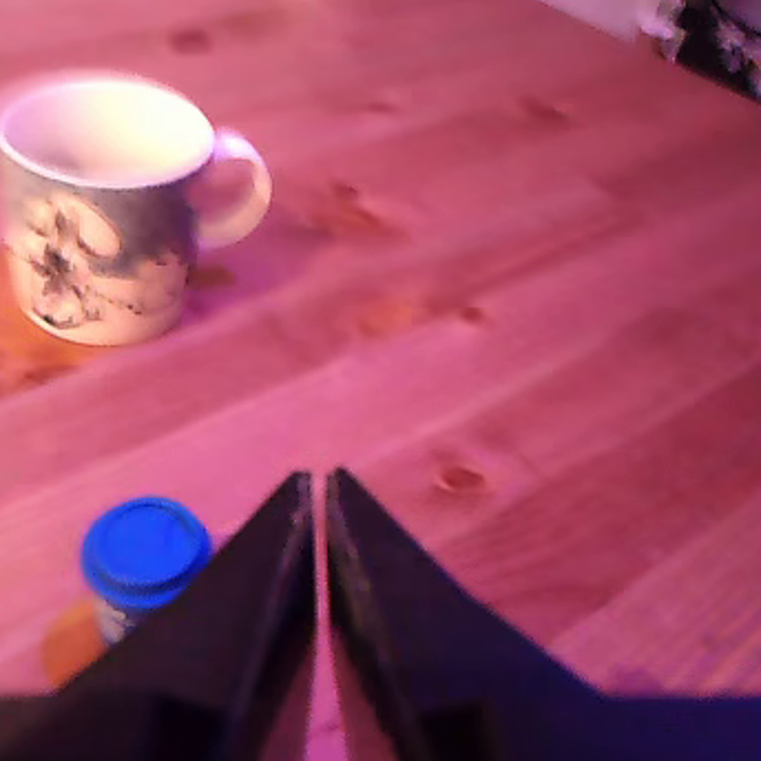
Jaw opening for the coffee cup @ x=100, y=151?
around 0.112 meters
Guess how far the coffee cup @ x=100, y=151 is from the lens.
around 0.429 meters
